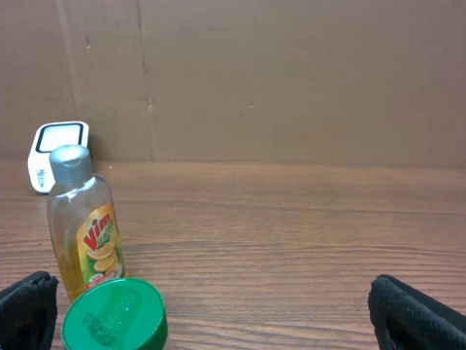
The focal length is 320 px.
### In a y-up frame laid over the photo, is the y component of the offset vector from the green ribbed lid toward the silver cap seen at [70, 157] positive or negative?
Positive

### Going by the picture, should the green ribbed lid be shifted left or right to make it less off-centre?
Right

